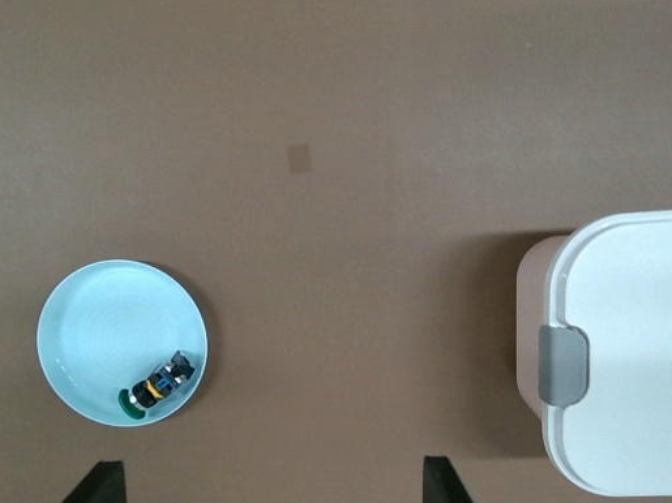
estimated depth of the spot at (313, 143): 0.541 m.
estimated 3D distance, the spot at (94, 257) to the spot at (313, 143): 0.268 m.
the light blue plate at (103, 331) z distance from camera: 0.542 m.
